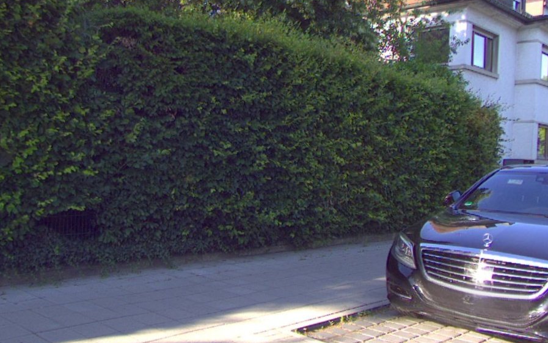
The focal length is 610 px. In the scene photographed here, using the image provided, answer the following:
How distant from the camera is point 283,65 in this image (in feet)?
27.2

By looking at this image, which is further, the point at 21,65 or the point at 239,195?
the point at 239,195

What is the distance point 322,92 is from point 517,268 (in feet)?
15.3

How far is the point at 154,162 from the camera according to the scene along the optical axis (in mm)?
6870

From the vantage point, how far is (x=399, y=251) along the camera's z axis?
5.64 meters

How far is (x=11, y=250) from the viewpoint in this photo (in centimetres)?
566

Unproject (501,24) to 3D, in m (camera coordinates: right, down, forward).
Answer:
(8.06, -5.18, 24.37)

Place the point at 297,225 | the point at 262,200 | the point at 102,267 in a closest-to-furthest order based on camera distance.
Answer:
the point at 102,267 < the point at 262,200 < the point at 297,225

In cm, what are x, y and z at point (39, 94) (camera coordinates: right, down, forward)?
(-225, -72, 557)

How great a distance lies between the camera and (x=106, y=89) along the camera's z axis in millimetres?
7878

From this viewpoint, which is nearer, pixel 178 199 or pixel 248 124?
pixel 178 199

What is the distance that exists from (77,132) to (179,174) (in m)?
1.56

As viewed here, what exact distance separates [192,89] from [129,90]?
2.81 feet

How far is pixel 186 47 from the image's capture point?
7.09 meters

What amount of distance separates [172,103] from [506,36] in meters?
20.6

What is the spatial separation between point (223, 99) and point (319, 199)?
2.71m

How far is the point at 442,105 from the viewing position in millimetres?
12583

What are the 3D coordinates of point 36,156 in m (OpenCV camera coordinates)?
(-2.33, -0.14, 5.67)

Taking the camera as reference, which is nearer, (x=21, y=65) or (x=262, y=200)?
(x=21, y=65)

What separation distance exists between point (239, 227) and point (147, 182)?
178 centimetres

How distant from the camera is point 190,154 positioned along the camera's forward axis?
287 inches

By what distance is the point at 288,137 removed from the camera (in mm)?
8620

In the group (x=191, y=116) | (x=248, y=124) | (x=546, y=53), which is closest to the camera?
(x=191, y=116)
